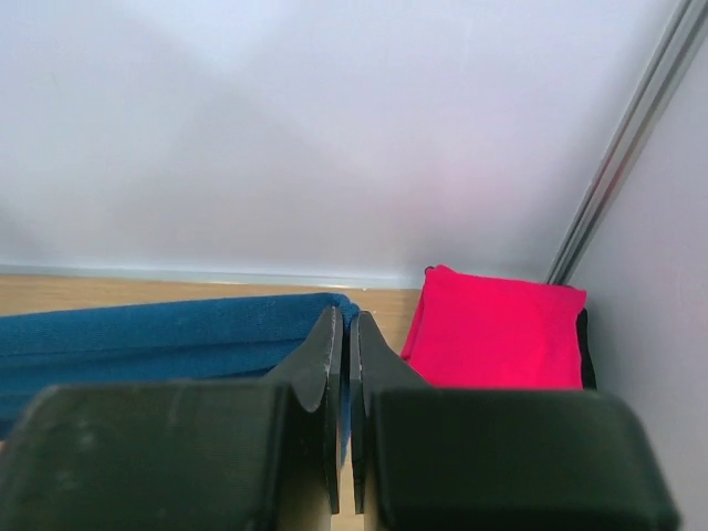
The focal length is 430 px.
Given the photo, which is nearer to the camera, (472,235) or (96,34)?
(96,34)

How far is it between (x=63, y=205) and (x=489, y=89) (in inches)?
28.87

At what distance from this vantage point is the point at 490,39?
0.532m

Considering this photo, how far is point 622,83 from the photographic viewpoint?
0.561 metres

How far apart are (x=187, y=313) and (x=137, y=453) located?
130 mm

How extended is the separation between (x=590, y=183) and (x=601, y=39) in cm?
22.0

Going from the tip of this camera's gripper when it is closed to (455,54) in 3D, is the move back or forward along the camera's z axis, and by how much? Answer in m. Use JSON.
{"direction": "forward", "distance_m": 0.397}

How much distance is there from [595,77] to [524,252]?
12.58 inches

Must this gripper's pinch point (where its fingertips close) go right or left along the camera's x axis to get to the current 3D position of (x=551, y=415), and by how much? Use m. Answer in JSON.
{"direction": "right", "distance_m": 0.018}

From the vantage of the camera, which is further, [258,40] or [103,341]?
[258,40]

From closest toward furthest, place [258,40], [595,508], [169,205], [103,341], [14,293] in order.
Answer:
[595,508] < [103,341] < [258,40] < [169,205] < [14,293]

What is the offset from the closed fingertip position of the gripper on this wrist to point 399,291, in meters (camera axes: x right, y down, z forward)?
(0.087, 0.032, 0.678)

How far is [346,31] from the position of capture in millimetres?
534

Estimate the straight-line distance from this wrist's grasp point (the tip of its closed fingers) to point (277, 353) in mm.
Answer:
28

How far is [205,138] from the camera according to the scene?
0.653 meters

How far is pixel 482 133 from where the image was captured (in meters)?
0.622

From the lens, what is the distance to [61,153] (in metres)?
0.683

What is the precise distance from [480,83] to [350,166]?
0.726ft

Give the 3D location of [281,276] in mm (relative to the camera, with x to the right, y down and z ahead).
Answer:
(-146, 22, 856)

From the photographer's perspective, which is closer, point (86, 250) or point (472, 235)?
point (472, 235)

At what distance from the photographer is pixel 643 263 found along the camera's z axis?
57.3 cm

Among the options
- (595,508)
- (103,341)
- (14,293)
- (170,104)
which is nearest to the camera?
(595,508)

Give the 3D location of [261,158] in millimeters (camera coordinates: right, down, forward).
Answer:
(-146, -165, 674)

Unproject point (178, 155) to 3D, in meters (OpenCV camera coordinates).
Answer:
(-0.278, -0.172, 0.677)

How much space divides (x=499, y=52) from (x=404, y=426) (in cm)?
60.8

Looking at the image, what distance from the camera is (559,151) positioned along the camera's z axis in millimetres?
637

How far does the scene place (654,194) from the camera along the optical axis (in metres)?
0.555
